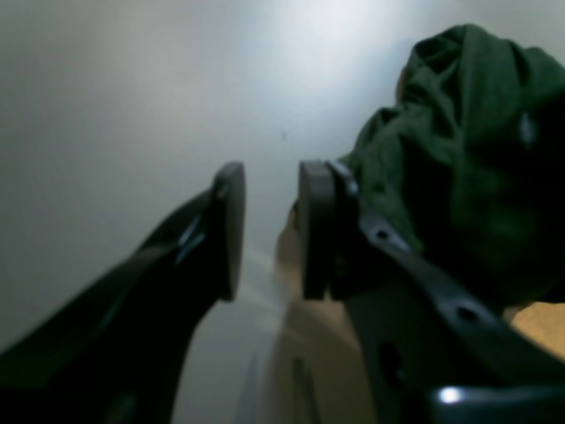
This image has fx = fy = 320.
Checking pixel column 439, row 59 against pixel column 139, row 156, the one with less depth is pixel column 139, row 156.
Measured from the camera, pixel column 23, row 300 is fifteen centimetres away.
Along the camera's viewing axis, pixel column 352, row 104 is twenty-three centimetres out.
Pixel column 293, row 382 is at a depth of seventeen centimetres.
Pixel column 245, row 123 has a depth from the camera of twenty centimetres.
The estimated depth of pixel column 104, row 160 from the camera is eighteen centimetres.
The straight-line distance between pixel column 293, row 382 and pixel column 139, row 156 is fifteen centimetres.
